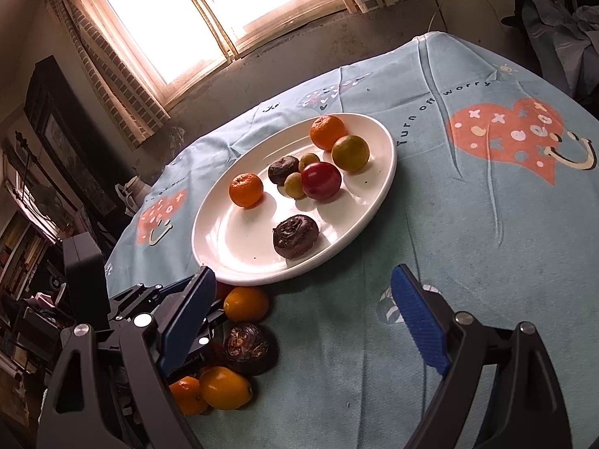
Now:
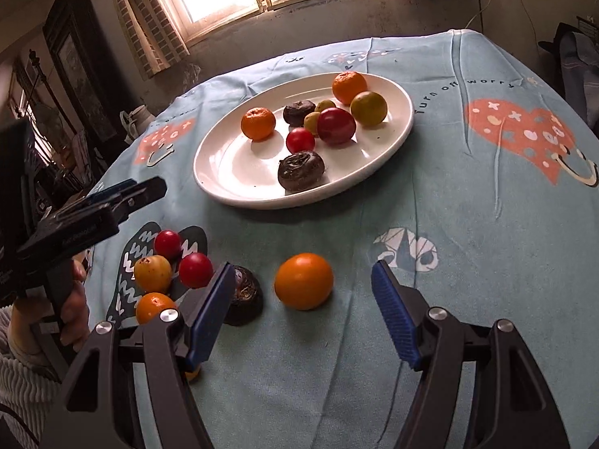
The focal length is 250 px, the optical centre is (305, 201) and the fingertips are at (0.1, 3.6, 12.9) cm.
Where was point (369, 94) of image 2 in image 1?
[347, 139]
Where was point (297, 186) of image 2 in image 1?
[294, 254]
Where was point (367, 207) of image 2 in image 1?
[368, 262]
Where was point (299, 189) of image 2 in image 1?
[297, 257]
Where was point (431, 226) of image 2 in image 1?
[433, 272]
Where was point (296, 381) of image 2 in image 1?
[328, 439]
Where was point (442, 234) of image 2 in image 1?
[446, 277]
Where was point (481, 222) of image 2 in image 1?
[484, 253]
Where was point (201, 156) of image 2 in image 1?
[197, 236]
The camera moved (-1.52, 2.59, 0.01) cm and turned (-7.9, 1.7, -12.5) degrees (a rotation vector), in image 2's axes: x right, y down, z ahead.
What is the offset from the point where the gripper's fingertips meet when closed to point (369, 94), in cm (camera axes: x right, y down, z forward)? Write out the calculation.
Match in image 1: (347, 139)
Lens distortion: too large to triangulate
Depth by eye ≈ 23.7 cm
Right of the camera ≈ 6.7 cm
Down from the camera ≈ -11.1 cm
From the fingertips = (right, down, depth) - fingertips = (6.7, -11.1, 23.7) - (0.1, 3.6, 12.9) = (6.6, -14.7, 10.8) cm
Between the fingers? no
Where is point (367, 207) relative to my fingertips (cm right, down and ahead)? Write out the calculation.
Match in image 1: (368, 262)
Lens distortion: too large to triangulate
Depth by eye ≈ 19.3 cm
Right of the camera = (x - centre x) * depth / focal length = (367 - 305) * 19.3 / 250 = 4.8 cm
Down from the camera = (y - centre y) * depth / focal length = (207 - 201) * 19.3 / 250 = 0.5 cm
From the fingertips = (right, down, depth) - fingertips = (4.8, 0.5, 19.3) - (0.1, 3.6, 12.9) = (4.7, -3.1, 6.4) cm
Between the fingers? no
